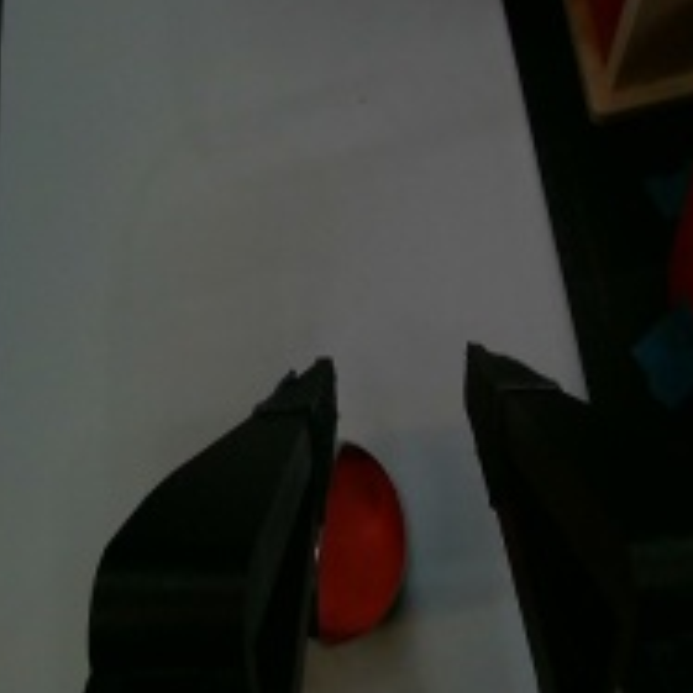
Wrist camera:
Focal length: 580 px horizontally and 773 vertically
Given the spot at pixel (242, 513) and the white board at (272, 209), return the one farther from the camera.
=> the white board at (272, 209)
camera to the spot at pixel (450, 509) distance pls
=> approx. 22.0cm
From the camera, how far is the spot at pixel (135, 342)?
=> approx. 25.9cm
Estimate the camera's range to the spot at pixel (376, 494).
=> approx. 19.3cm
